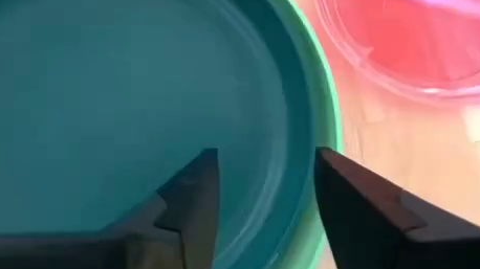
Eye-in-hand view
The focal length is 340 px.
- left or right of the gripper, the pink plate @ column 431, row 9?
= right
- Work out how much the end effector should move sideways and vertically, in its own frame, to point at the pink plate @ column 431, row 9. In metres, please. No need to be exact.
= right: 0.12; up: 0.04
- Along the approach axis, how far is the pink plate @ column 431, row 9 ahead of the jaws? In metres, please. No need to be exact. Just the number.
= 0.14
